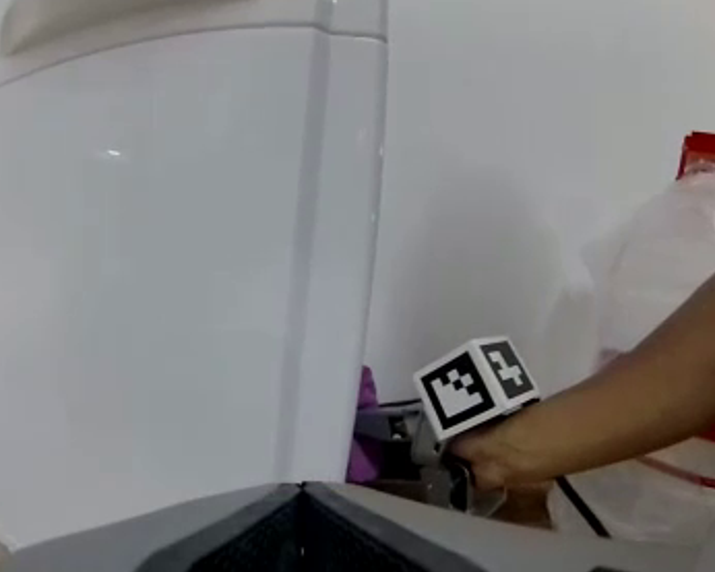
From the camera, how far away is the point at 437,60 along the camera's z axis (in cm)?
44.0

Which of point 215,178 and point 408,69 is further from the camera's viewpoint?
point 408,69

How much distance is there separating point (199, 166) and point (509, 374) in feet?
0.912

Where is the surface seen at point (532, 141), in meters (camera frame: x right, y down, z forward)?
(0.271, -0.224, 0.449)

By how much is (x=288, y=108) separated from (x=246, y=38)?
0.046 metres

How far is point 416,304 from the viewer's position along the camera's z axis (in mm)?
440

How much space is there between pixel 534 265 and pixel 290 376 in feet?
1.406

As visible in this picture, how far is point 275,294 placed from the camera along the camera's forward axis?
0.140 metres

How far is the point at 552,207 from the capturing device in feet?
1.475

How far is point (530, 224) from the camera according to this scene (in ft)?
1.466

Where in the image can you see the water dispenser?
(153,269)

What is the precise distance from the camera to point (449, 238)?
1.445 feet

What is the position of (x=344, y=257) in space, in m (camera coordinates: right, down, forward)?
(-0.006, -0.013, 0.144)

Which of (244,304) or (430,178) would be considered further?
(430,178)

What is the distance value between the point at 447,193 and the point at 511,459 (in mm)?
342

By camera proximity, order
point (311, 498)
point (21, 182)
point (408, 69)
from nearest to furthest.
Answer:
point (311, 498) < point (21, 182) < point (408, 69)

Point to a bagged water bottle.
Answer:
(680,292)

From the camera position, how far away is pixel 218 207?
0.439 feet

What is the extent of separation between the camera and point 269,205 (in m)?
0.137
